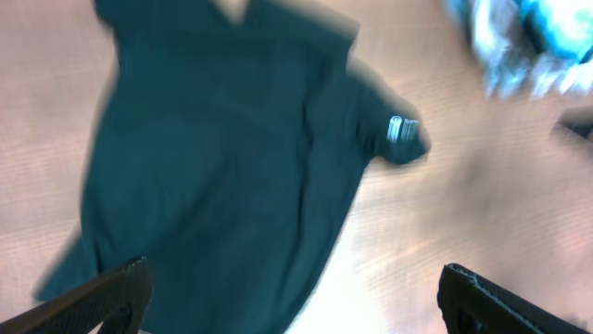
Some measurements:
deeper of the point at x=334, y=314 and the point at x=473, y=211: the point at x=473, y=211
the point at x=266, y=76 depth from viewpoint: 49.3 centimeters
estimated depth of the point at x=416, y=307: 50.4 centimeters
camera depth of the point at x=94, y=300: 6.9 centimeters
